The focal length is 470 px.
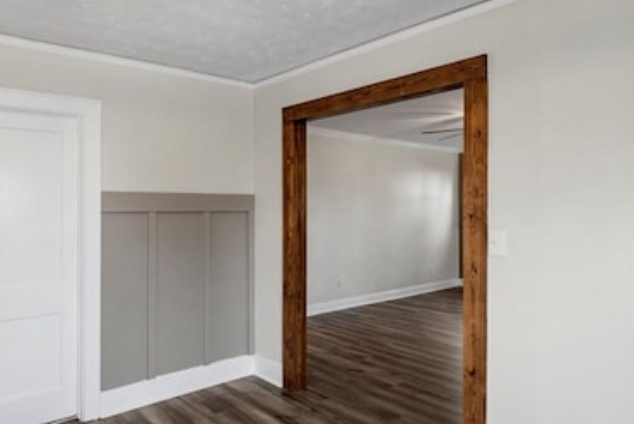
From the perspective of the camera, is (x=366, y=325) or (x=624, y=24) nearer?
(x=624, y=24)

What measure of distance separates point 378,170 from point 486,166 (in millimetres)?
4651

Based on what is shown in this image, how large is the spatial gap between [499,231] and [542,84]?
735 millimetres

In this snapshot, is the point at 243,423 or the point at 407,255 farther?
the point at 407,255

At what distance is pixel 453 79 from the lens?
2.74 meters

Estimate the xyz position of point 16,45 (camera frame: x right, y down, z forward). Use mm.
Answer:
(-1858, -1035, 2612)

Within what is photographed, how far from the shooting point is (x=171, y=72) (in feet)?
11.2

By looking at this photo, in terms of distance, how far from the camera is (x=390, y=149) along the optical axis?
24.6 feet

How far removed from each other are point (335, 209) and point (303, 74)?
320 cm

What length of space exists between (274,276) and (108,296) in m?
1.31

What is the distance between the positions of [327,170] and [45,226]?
4.15 m

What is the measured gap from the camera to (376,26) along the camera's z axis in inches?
112

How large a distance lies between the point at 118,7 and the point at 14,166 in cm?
121

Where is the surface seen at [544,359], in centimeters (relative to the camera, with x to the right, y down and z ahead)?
(104, 70, 249)

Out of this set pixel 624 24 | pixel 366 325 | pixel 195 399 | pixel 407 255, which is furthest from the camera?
pixel 407 255

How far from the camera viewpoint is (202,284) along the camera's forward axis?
3.61 metres

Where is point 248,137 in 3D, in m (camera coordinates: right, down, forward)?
(-0.60, -0.64, 3.97)

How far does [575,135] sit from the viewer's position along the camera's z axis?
7.82 ft

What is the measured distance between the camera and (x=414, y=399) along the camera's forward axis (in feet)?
12.3

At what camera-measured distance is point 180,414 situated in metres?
3.16

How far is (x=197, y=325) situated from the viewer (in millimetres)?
3585

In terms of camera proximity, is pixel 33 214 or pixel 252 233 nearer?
pixel 33 214

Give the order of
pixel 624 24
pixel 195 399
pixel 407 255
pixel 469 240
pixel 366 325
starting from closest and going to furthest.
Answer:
1. pixel 624 24
2. pixel 469 240
3. pixel 195 399
4. pixel 366 325
5. pixel 407 255
